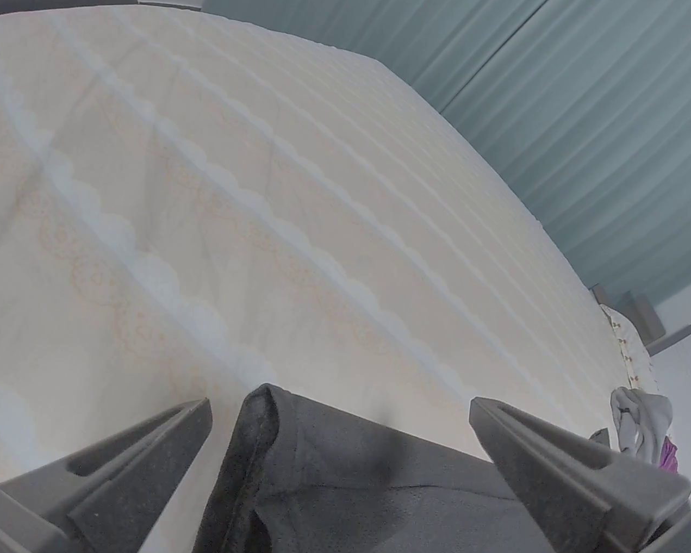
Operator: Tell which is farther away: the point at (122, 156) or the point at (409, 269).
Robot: point at (409, 269)
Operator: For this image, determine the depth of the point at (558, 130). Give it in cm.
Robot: 100
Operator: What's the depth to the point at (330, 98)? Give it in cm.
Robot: 35
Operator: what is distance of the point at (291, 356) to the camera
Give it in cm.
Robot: 13
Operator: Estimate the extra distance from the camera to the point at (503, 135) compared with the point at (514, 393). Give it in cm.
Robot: 89
